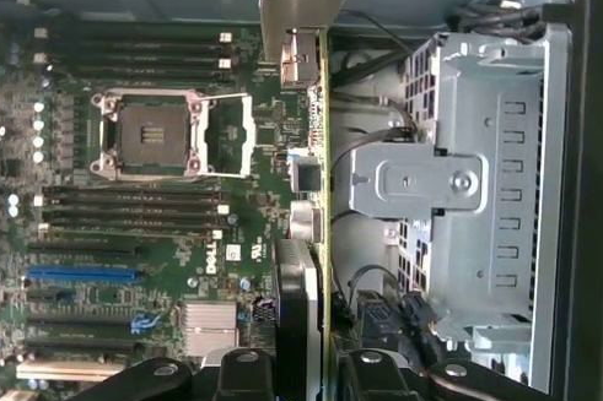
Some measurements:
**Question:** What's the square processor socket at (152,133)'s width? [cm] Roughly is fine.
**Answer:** 6 centimeters wide.

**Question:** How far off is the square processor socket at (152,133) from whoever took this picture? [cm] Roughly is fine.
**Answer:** 39 centimeters, roughly.

